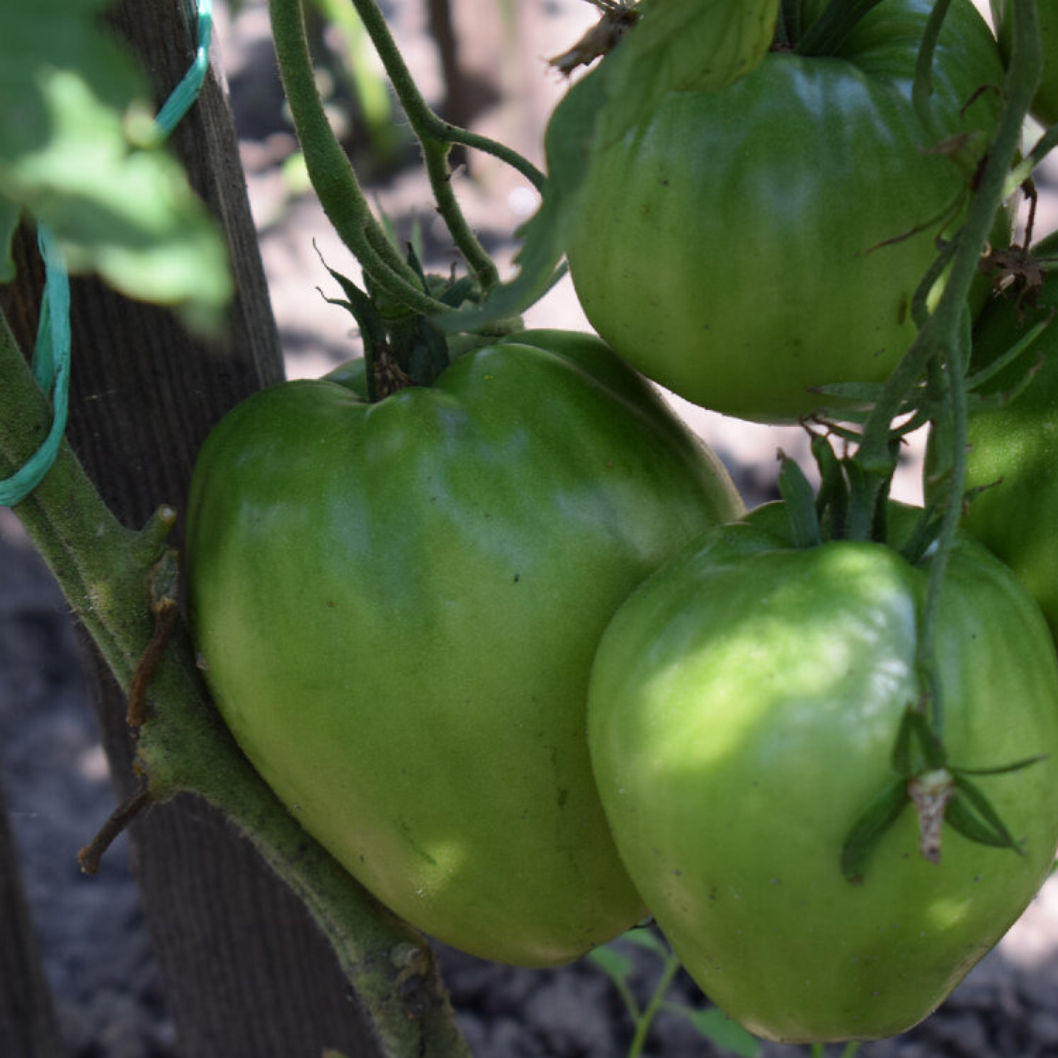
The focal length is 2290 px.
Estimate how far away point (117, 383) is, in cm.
44.8
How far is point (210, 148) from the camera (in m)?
0.434
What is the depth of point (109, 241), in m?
0.228
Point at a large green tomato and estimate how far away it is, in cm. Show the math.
Position in the image: (444, 621)
Edges: (444, 374), (450, 941)
Apparent span = √((450 - 444)² + (941 - 374)²) = 567 px
Physical span ≈ 9.4 cm
Depth = focal length × physical span / apparent span = 2290 × 9.4 / 567 = 38.0 cm
